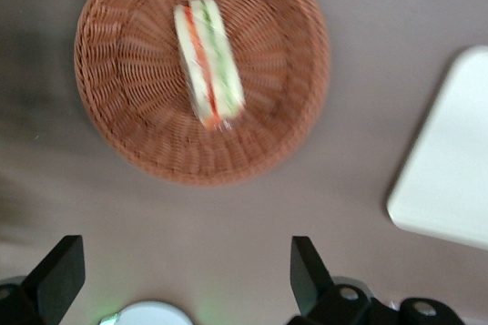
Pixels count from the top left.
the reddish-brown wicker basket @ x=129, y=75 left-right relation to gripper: Left.
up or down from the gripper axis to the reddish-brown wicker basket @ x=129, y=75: Up.
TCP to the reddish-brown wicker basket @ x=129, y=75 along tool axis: 0.307 metres.
